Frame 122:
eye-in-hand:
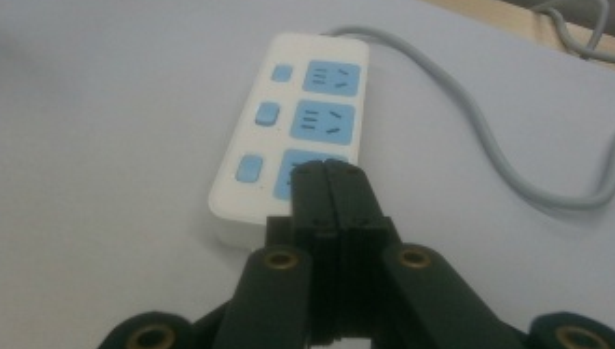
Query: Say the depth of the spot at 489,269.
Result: 21.3cm
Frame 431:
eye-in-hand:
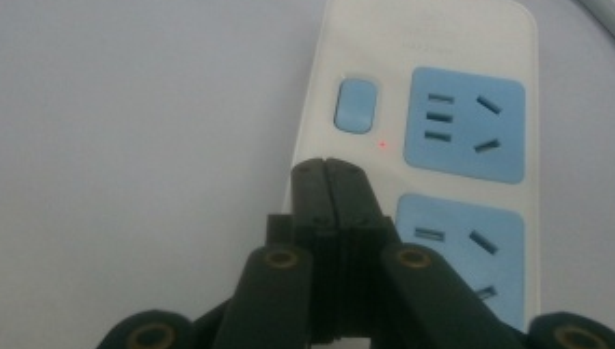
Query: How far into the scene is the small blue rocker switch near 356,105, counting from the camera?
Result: 12.5cm
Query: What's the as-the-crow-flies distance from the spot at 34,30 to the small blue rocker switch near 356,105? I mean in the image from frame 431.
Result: 14.5cm
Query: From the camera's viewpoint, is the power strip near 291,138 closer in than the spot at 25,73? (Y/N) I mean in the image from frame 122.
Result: Y
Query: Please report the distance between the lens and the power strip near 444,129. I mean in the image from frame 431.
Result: 12.2cm
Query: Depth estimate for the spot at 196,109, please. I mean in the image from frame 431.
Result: 15.6cm
